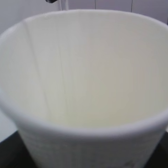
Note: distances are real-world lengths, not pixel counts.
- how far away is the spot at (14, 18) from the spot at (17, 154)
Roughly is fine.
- 73 centimetres
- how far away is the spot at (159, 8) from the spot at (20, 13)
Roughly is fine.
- 125 centimetres
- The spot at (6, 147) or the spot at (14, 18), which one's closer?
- the spot at (6, 147)
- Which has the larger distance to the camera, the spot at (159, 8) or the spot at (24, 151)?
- the spot at (159, 8)
